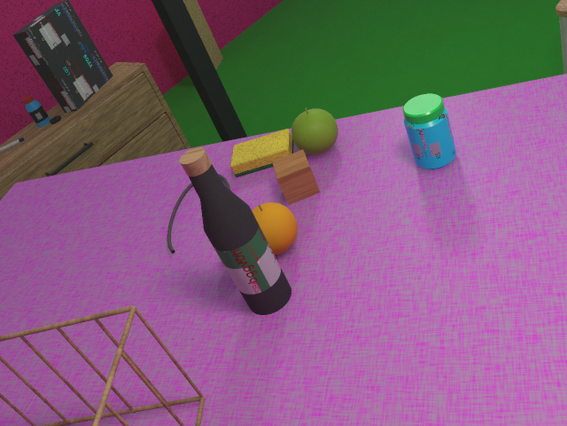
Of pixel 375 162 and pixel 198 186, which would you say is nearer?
pixel 198 186

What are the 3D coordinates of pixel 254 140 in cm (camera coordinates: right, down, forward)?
(-5.1, -12.8, 104.2)

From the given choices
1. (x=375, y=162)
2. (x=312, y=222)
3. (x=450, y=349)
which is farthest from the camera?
(x=375, y=162)

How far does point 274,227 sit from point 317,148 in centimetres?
22.0

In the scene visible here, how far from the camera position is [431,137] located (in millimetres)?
801

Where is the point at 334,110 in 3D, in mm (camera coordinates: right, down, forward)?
(249, -501, 2875)

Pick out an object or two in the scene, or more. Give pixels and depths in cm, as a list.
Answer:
- jar [429,131]: 79.6 cm
- cube [295,177]: 87.6 cm
- bottle [236,238]: 66.5 cm
- sponge [260,153]: 100.1 cm

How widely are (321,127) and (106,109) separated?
1.093 m

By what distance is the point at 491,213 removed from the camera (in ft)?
2.411

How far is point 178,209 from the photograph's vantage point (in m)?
1.009

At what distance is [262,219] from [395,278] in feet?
0.632

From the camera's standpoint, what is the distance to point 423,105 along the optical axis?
801 mm

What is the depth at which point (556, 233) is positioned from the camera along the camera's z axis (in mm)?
673

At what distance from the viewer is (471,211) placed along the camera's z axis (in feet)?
2.459

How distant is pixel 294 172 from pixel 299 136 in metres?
0.098

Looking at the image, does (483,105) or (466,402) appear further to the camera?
(483,105)

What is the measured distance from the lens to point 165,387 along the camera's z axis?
2.330 ft

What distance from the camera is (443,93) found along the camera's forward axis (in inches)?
103.75
